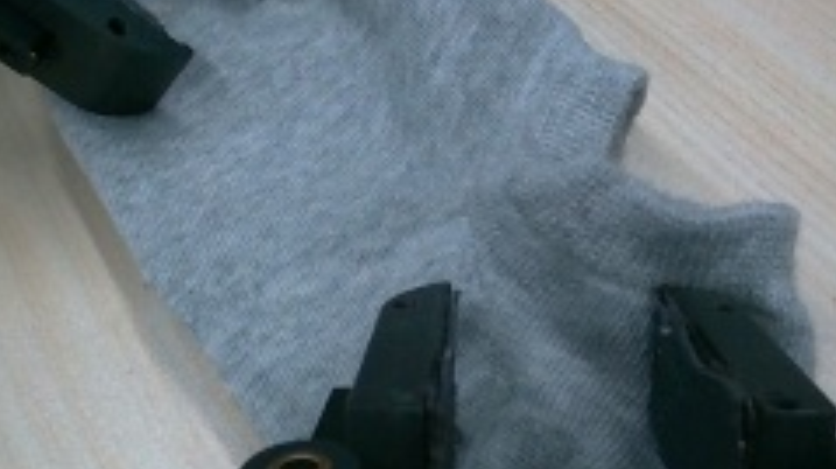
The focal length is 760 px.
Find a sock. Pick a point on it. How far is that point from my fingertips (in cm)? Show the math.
Where the fingertips would meet: at (548, 344), depth ≈ 11.2 cm
Sock: at (369, 155), depth ≈ 12.8 cm
Ahead = object depth − fingertip depth = 12.8 − 11.2 = 1.6 cm
Right of the fingertips ≈ -2.9 cm
Down from the fingertips ≈ -3.1 cm
Distance = √(ahead² + right² + down²) = √(1.6² + (-2.9)² + (-3.1)²) = 4.5 cm
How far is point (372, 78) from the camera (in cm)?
13.7
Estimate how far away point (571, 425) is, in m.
0.096
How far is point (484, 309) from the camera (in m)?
0.102
